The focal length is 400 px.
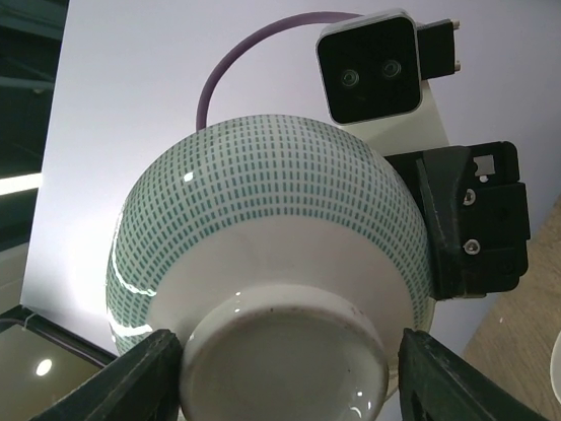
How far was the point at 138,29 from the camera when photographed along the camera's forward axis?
2.501 ft

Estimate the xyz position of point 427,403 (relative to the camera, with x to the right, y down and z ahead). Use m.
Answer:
(0.029, 0.038, 0.077)

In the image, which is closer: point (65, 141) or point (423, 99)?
point (423, 99)

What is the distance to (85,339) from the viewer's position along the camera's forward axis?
97.9 cm

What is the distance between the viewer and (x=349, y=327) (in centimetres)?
8.5

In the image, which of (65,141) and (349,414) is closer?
(349,414)

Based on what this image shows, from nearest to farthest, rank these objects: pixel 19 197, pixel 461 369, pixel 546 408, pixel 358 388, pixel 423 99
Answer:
pixel 461 369 < pixel 358 388 < pixel 423 99 < pixel 546 408 < pixel 19 197

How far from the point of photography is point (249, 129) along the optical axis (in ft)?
0.37

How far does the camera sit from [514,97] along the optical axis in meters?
0.62

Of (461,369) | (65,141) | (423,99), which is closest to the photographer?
(461,369)

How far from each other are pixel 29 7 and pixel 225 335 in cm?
304.1

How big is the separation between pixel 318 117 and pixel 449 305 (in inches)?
16.55

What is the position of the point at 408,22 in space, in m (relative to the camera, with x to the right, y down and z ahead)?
(0.052, -0.077, 0.161)

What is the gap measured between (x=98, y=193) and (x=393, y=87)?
826 millimetres

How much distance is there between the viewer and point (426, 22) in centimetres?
62.6

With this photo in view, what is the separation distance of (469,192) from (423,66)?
0.193 ft

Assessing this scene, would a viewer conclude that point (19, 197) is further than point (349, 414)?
Yes

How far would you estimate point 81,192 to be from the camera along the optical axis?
88.4 cm

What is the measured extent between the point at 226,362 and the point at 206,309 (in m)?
0.01

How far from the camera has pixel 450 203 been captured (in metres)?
0.13

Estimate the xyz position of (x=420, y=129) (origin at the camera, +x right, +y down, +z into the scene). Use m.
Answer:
(0.064, -0.037, 0.181)

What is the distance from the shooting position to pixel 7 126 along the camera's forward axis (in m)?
2.57

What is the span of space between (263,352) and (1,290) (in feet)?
9.85
